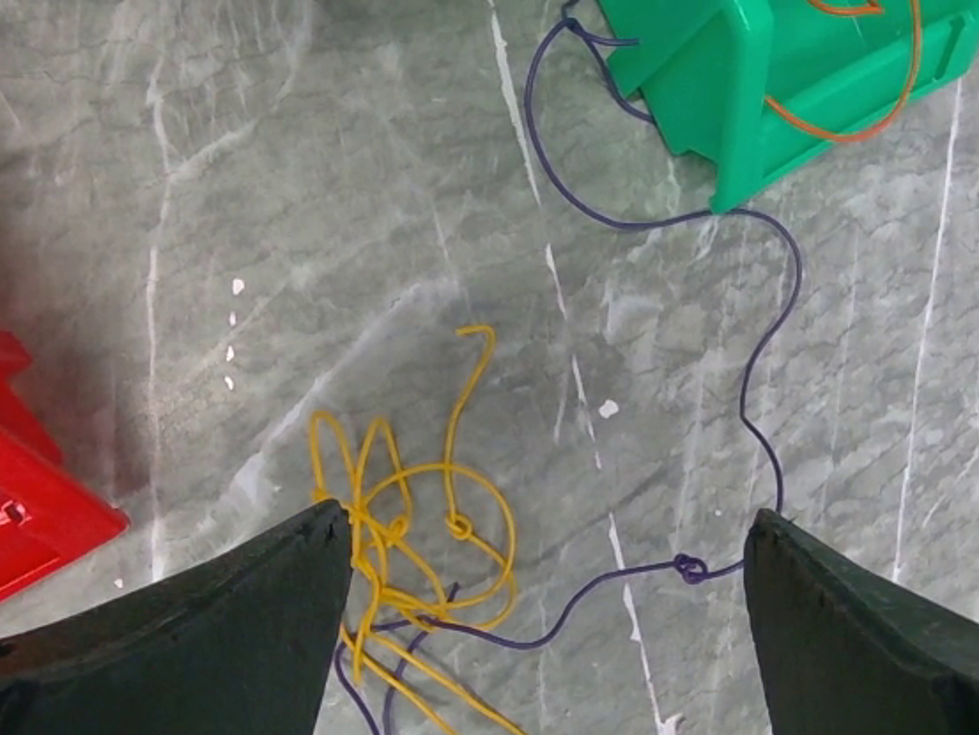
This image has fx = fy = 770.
**Question:** is the green bin at x=728, y=54 more right than the gripper fingers
**Answer:** Yes.

**Question:** find the forward offset of the green bin at x=728, y=54 from the fingertips along the gripper's axis
Tell me briefly.
**Answer:** Something like 13.0 centimetres.

